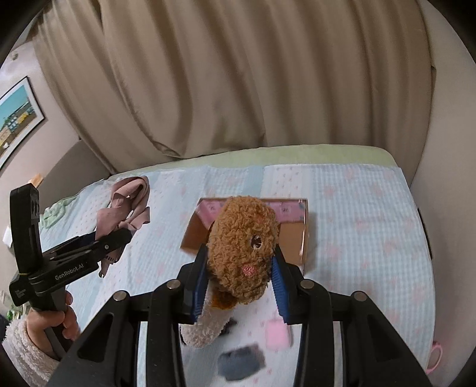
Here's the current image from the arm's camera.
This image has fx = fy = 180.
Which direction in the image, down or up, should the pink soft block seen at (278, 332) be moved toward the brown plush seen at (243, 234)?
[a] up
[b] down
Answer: [a]
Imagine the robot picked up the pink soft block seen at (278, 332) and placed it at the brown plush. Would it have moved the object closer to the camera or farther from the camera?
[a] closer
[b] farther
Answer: [a]
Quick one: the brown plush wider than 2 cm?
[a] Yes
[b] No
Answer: [a]
